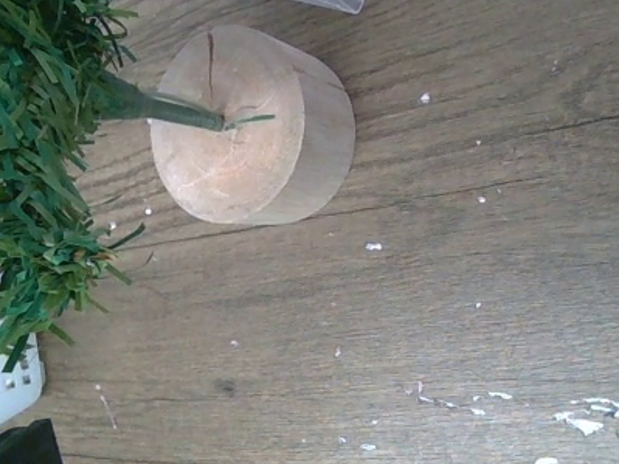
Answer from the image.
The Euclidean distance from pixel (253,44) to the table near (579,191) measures 163mm.
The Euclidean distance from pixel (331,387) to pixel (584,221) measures 156mm.
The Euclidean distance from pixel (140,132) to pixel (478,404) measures 264mm.
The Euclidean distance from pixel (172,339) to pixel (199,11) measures 199mm.
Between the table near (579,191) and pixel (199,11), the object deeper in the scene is pixel (199,11).
